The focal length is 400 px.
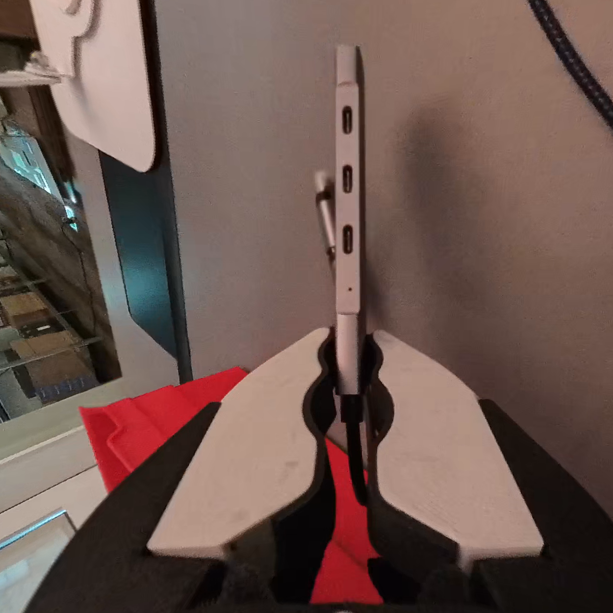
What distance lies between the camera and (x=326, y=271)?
0.209 m

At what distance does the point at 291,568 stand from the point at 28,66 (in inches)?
15.27

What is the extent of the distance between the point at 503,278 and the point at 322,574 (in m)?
0.147

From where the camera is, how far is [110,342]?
11.007 ft

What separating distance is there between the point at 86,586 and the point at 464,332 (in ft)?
0.471

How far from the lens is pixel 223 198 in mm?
259

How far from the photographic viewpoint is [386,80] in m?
0.158

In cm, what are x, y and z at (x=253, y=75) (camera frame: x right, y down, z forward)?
(-2.2, -10.7, 21.1)

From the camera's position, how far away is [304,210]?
0.209 m

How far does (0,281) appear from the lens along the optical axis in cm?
423.6

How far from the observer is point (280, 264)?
23.6 cm

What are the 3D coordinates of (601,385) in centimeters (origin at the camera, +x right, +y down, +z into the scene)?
(10.3, 2.7, 12.2)

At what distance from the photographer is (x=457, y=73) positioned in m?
0.138
